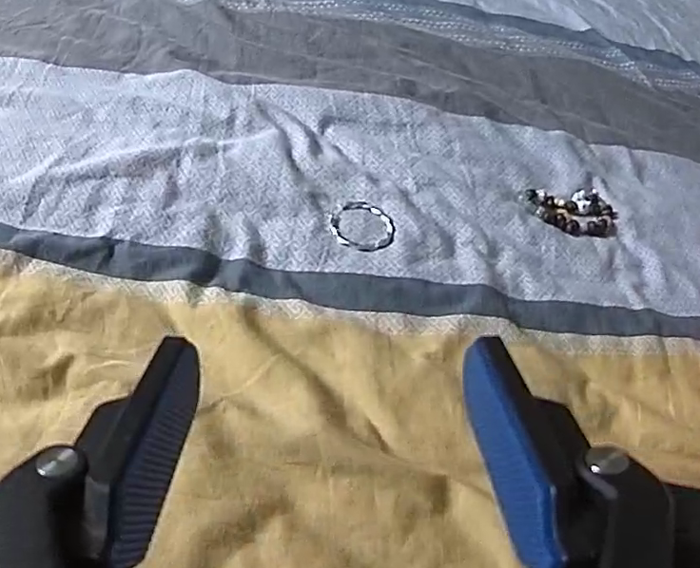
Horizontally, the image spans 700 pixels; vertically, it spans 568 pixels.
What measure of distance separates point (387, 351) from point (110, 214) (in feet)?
0.61

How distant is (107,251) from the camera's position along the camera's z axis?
1.055 ft

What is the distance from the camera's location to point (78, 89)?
0.40 meters

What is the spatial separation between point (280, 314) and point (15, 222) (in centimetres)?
17.4

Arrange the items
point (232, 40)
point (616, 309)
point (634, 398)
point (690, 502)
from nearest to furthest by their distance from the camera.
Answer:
point (690, 502) → point (634, 398) → point (616, 309) → point (232, 40)

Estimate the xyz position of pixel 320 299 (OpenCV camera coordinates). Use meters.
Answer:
(-0.016, 0.009, 0.330)

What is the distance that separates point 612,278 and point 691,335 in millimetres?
73

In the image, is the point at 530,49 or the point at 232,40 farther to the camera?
the point at 530,49

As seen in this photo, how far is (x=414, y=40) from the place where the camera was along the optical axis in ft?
1.76

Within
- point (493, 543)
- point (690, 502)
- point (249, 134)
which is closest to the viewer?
point (690, 502)

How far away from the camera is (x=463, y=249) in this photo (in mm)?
373

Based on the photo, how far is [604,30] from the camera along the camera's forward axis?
0.66m

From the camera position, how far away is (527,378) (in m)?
0.32

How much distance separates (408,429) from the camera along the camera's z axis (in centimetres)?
28.7

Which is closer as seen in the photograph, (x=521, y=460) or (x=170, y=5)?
(x=521, y=460)

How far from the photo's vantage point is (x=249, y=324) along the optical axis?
310 mm

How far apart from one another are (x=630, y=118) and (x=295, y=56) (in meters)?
0.34

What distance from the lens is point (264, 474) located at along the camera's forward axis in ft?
0.85

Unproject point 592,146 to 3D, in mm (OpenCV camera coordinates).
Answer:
(215, -115, 474)

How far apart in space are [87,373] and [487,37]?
20.44 inches

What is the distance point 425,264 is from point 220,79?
0.751 feet

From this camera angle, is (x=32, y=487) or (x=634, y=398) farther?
(x=634, y=398)

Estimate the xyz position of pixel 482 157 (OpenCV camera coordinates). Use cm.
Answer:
(10.3, -9.6, 43.5)
